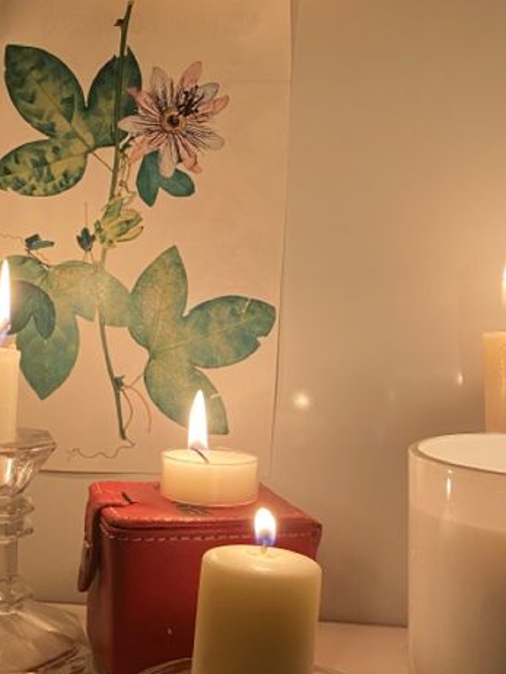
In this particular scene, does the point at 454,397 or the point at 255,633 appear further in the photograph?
the point at 454,397

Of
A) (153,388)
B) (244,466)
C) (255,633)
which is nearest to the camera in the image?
(255,633)

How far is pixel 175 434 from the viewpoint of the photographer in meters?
0.75

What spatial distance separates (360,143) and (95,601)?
13.1 inches

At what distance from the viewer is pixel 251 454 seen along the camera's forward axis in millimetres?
740

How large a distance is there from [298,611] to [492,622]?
0.28ft

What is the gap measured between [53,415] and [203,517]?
19 centimetres

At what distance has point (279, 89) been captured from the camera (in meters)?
0.73

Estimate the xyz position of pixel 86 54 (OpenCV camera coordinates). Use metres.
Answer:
(-0.11, -0.19, 0.74)

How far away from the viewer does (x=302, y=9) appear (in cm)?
73

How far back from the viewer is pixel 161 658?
603 millimetres

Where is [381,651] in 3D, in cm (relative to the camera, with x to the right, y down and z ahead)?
(8, 20, 70)

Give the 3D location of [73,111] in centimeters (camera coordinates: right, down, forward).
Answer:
(-12, -15, 75)

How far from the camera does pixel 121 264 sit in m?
0.75

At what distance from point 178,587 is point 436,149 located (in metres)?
0.33

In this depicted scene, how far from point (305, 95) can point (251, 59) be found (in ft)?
0.14

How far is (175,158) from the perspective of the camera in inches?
29.3

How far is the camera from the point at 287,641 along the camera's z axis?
0.50 metres

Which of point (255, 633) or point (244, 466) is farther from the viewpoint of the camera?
point (244, 466)

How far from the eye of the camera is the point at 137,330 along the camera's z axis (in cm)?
75

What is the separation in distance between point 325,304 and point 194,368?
0.32 feet

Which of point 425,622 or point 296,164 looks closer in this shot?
point 425,622

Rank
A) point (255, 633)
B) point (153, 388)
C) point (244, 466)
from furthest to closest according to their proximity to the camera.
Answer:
point (153, 388) > point (244, 466) > point (255, 633)
